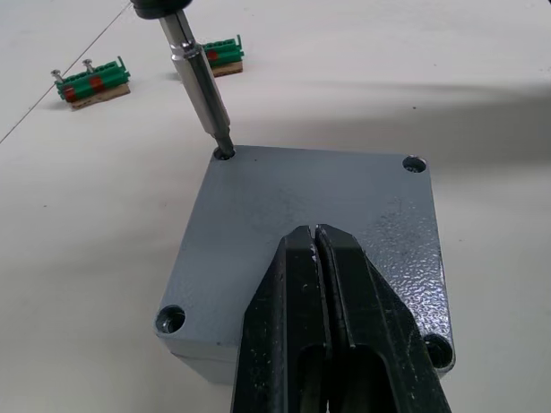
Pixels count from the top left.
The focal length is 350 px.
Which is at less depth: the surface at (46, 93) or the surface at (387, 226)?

The surface at (387, 226)

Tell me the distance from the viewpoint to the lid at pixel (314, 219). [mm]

108 mm

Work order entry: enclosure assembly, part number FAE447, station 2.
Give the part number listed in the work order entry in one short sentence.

The part number is FAE447.

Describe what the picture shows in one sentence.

A black gripper is in front of a grey box with holes in its corners, while a metal screwdriver-like tool reaches into one corner hole and green-and-red holders sit on the pale surface behind.

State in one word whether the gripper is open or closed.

Closed

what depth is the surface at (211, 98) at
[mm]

113 mm

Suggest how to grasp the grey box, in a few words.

Grip it firmly by opposite sides.

